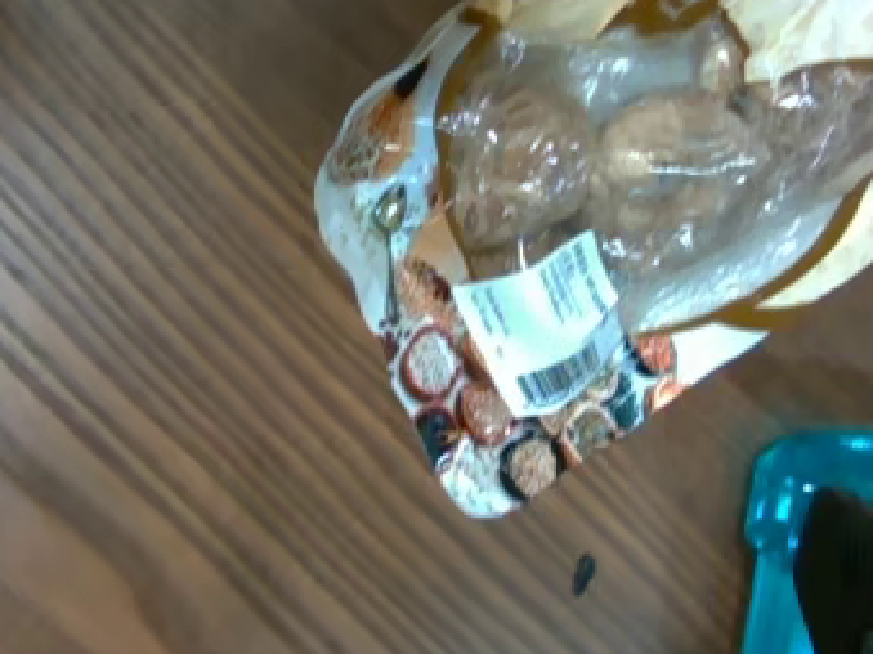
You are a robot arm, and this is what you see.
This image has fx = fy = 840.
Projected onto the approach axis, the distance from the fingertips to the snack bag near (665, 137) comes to 12.1 centimeters.
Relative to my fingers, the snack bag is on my right.
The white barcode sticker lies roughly 12.3 centimeters from the fingertips.
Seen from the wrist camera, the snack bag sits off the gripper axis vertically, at 0.6 centimeters up.
